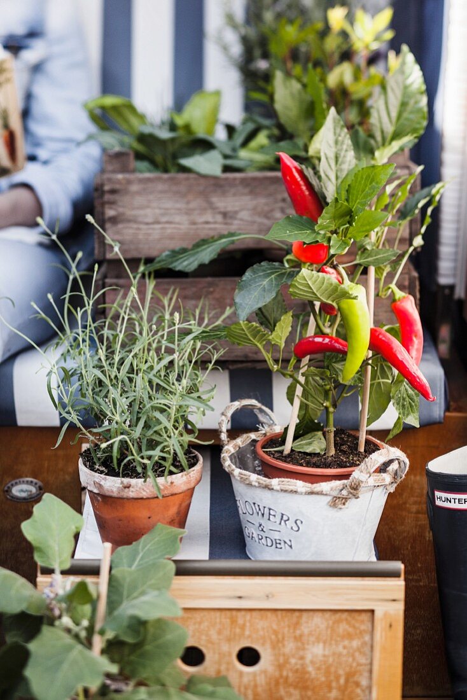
> what is distance between the terracotta flower pot located at (299,470) and the bamboo support stake located at (369,368)
[cm] Leave out the unit.
16
> Tell me which of the terracotta flower pot located at (299,470) and the wooden crate located at (196,218) is more distant from the lens.
wooden crate
> How far is the green chilli pepper located at (355,329) from where the picture was taken? [cm] Leave out the unit.
128
> Kindly provide the distance between the green chilli pepper located at (355,329) and the wooden crate located at (196,218). [cm] Leave out the unit.
47
> Please estimate how far the white galvanised pot located at (307,504) lies from the red chilli pepper located at (399,361). [cm] Leave out the unit.
21
> Looking at this photo, what's the depth of the red chilli pepper located at (399,361)? [cm] Leave out the unit.
131
